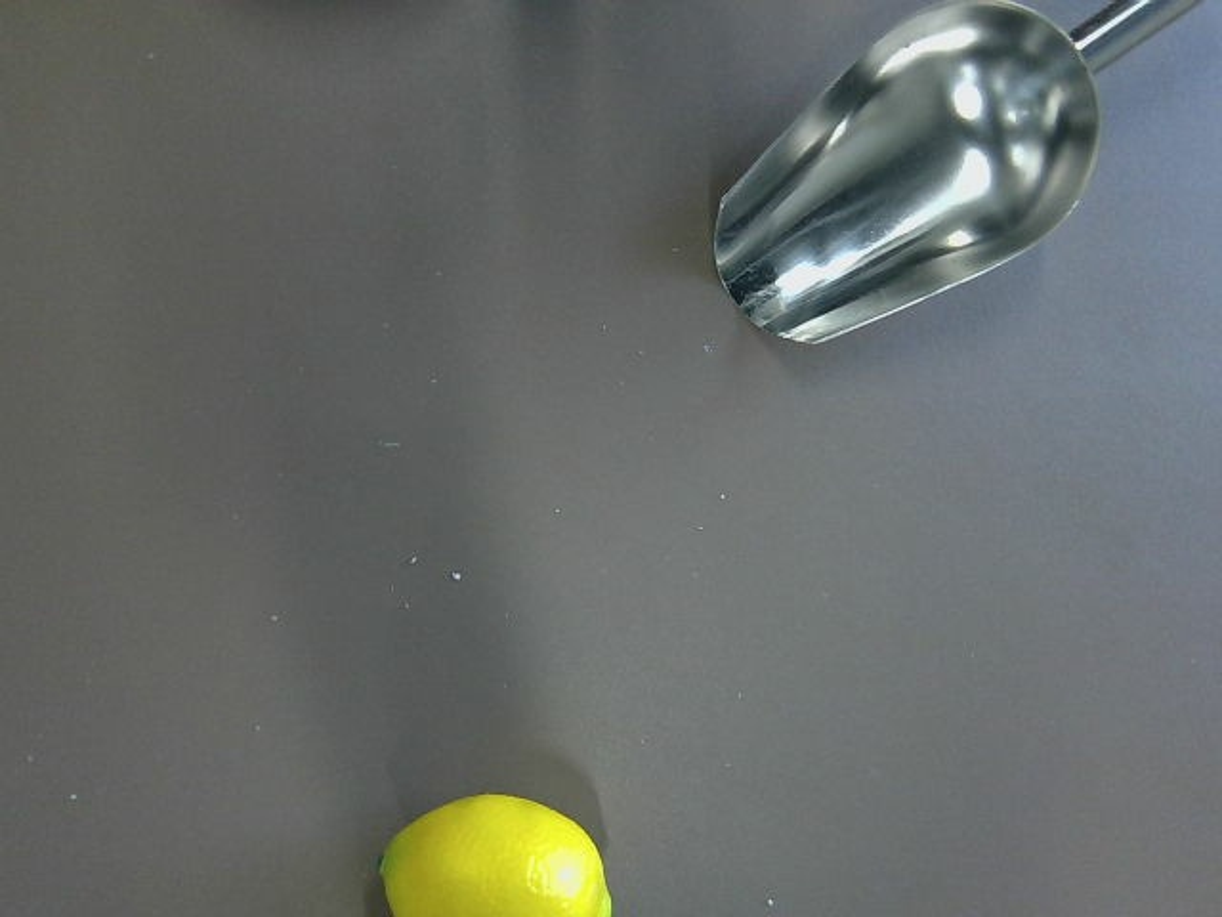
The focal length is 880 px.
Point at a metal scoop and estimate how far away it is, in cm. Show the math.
Location: (898, 170)
Endpoints: (869, 48), (1044, 235)
Span in the image = sqrt((1044 - 869)**2 + (235 - 48)**2) = 256 px
True span ~ 9.6 cm
Distance from the camera = focal length * true span / span in the image = 880 * 9.6 / 256 = 33.0 cm
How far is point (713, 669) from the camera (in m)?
0.377
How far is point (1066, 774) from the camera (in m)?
0.380
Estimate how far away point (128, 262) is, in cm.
36.4
